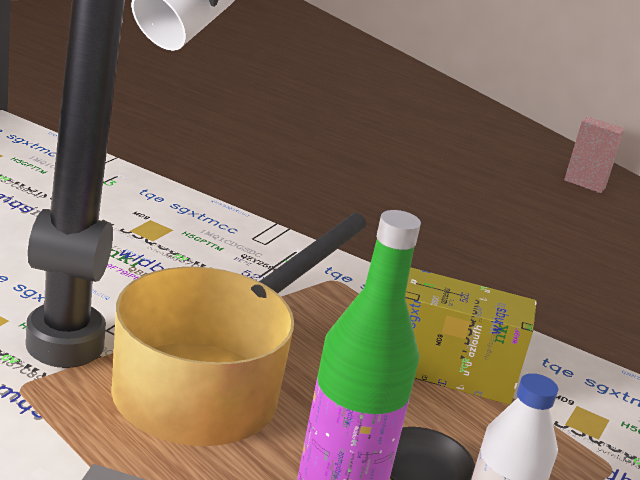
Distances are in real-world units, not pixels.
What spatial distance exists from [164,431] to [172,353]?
0.444 ft

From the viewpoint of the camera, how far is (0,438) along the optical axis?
0.952m

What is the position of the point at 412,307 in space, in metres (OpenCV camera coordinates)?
(0.096, 0.070, 1.102)

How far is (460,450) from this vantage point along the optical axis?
1016 mm

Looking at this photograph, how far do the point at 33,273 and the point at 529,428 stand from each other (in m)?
0.623

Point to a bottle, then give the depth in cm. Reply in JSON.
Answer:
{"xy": [366, 368], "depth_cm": 80.4}

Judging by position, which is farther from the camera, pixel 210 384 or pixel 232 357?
pixel 232 357

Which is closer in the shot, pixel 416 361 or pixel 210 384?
pixel 416 361

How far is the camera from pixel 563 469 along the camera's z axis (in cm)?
104.4

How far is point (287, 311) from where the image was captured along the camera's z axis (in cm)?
104.0

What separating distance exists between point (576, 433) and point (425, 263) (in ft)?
5.159

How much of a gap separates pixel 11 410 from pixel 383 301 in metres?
0.401

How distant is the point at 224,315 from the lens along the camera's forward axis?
110.7 centimetres

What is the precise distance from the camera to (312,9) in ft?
14.837

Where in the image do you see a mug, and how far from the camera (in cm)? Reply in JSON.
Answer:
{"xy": [167, 22], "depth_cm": 128.2}

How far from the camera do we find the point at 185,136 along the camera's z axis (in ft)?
10.240

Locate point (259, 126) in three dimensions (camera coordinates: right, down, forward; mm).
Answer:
(-187, -351, 3281)

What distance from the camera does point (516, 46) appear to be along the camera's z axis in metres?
3.743

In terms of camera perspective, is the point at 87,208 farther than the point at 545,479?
Yes
